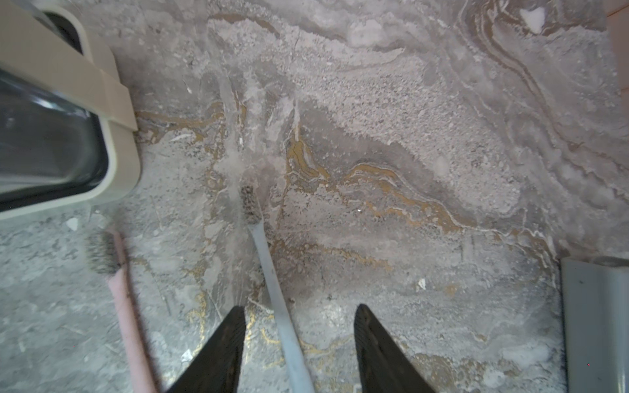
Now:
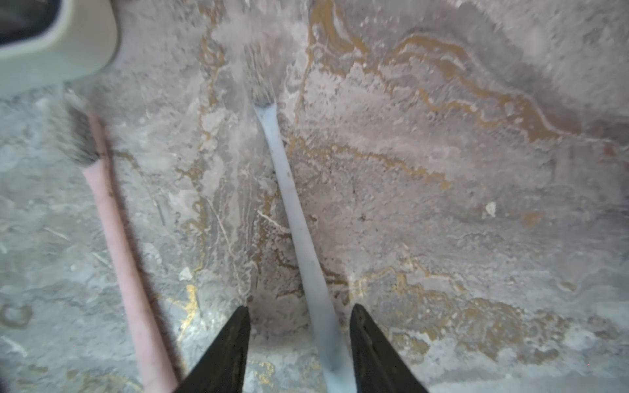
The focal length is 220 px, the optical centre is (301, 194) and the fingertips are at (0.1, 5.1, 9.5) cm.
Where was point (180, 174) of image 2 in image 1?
[185, 273]
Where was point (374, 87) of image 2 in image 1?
[334, 201]
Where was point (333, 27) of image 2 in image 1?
[303, 159]
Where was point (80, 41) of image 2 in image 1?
[116, 184]
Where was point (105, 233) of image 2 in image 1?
[121, 328]
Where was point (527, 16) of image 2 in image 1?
[434, 150]
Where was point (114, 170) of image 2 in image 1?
[130, 273]
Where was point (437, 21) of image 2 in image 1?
[376, 154]
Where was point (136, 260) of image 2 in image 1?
[145, 347]
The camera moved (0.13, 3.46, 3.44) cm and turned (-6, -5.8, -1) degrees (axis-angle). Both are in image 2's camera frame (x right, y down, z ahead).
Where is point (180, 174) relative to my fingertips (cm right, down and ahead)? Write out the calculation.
In image 1: (185, 273)
Lens distortion: small, but non-square pixels can throw off triangulation
Depth ≈ 9.6 cm
Right of the camera = (x - centre x) × depth / focal length = (180 - 301) × 9.6 / 220 = -5.3 cm
Down from the camera = (y - centre y) × depth / focal length = (174 - 194) × 9.6 / 220 = -0.9 cm
Offset = (right, down, depth) - fingertips = (-5.3, -0.9, 9.6) - (0.1, 5.1, 9.5) = (-5.4, -6.0, 0.1) cm
Would the fingertips close on that exact spot? no
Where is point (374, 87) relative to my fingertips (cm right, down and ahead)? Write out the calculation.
In image 1: (334, 201)
Lens distortion: small, but non-square pixels can throw off triangulation
Depth ≈ 9.8 cm
Right of the camera ≈ 3.3 cm
Down from the camera ≈ -4.4 cm
Offset = (right, down, depth) - fingertips = (3.3, -4.4, 9.8) - (0.1, 5.1, 9.5) = (3.2, -9.5, 0.3) cm
Would the fingertips close on that exact spot? no
